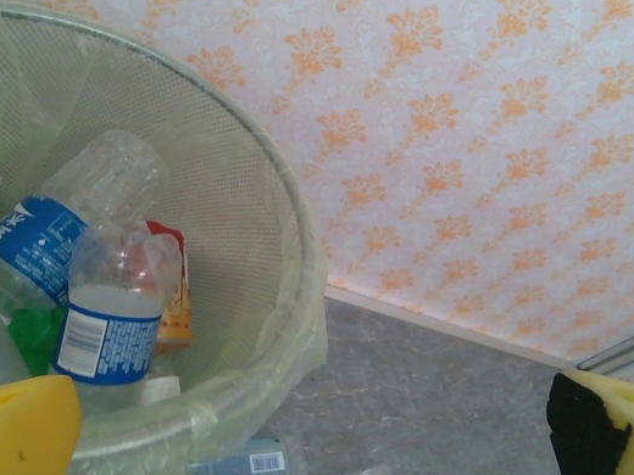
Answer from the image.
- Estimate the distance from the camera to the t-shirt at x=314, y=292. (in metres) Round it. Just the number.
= Not visible.
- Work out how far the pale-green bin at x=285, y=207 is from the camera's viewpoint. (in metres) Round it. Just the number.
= 0.31
